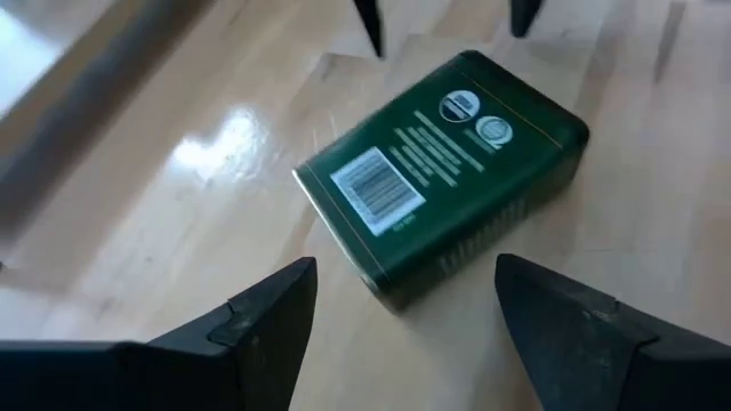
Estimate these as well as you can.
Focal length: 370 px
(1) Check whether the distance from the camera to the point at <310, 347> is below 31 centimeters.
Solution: yes
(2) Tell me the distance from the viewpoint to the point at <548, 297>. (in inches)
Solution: 3.1 inches
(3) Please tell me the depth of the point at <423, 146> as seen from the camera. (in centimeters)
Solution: 11.4 centimeters
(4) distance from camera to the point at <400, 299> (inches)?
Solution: 4.5 inches
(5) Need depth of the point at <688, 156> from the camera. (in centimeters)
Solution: 12.9 centimeters
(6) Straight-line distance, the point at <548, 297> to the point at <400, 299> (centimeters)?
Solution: 4.7 centimeters
